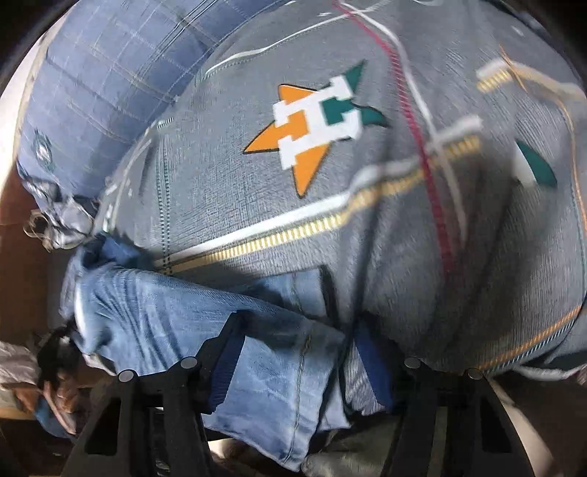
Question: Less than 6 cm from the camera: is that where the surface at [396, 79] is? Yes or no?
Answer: No

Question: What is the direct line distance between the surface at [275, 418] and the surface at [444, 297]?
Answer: 11.5 cm

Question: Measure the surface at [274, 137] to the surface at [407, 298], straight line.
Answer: 12.8 cm

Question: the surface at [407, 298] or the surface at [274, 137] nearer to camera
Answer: The surface at [407, 298]

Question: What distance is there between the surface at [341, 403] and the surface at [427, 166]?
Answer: 12.3 cm

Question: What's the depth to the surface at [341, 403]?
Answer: 9.6 cm

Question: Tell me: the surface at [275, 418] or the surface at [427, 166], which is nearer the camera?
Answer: The surface at [427, 166]

